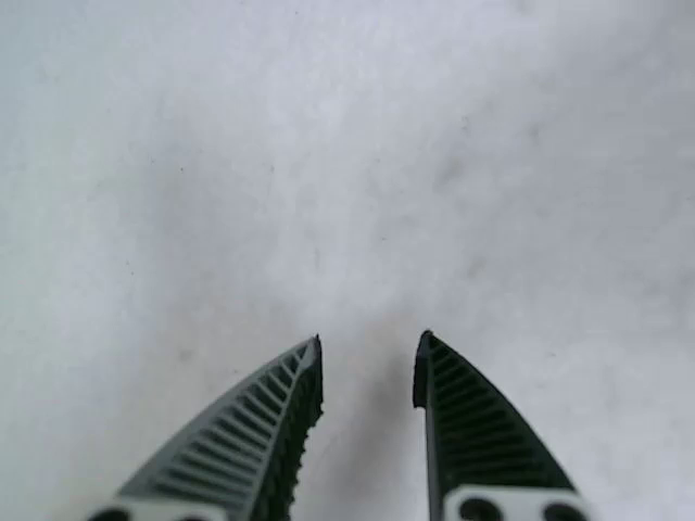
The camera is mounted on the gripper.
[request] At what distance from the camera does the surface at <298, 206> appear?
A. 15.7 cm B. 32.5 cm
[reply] A
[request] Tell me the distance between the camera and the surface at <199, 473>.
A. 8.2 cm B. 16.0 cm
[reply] A
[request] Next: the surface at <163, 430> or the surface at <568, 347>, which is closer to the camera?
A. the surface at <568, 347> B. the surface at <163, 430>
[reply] A
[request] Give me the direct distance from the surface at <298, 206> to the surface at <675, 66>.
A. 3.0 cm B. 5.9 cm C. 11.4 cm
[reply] C
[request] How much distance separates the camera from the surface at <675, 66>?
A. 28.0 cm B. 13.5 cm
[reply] B
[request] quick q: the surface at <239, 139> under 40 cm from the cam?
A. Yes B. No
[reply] A
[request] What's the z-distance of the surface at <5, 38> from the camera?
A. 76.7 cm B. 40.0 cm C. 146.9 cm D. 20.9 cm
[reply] D
